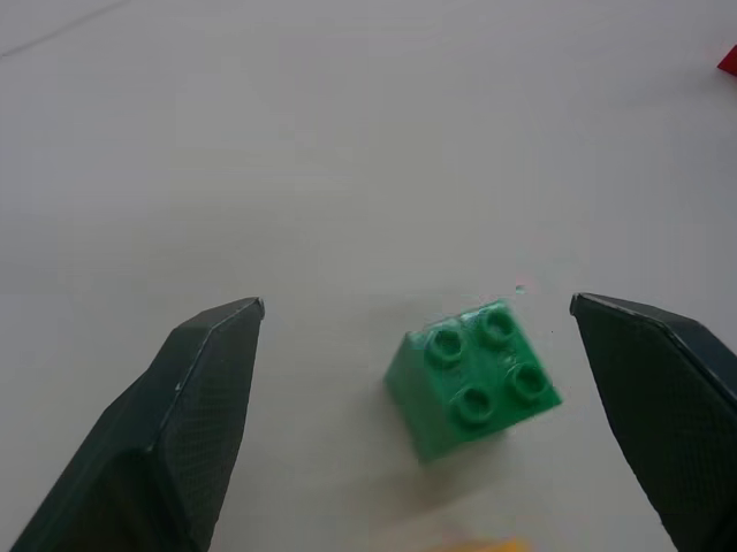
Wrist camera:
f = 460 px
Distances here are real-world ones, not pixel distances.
**Question:** I'd like to know the distance between the spot at pixel (206, 388) and the spot at pixel (659, 485). Tell me briefly.
**Answer:** The distance is about 2.9 inches.

**Question:** Quick one: the spot at pixel (235, 454) or the spot at pixel (389, 412), which is farther out from the camera? Tell me briefly.
**Answer:** That would be the spot at pixel (389, 412).

**Question:** The spot at pixel (361, 490) and the spot at pixel (206, 388): which is further from the camera? Tell me briefly.
**Answer:** The farther one is the spot at pixel (361, 490).

**Question:** Depth to the spot at pixel (659, 485), please. Tell me briefly.
**Answer:** Estimated at 2.8 inches.

**Question:** Give me the direct distance from the spot at pixel (463, 505) to the spot at pixel (235, 454). Tell me briefly.
**Answer:** They're about 2.7 inches apart.

**Question:** In three-dimensional space, how far apart are the spot at pixel (361, 490) and the spot at pixel (491, 395)? Tell me briefly.
**Answer:** They're about 1.7 inches apart.

**Question:** Along the viewing direction, how far away is the spot at pixel (463, 505)? Tell me briefly.
**Answer:** I'd estimate 4.7 inches.

**Question:** What depth would a depth sensor at the camera report for the spot at pixel (491, 395)? Tell me briefly.
**Answer:** The camera is 4.2 inches from the spot at pixel (491, 395).

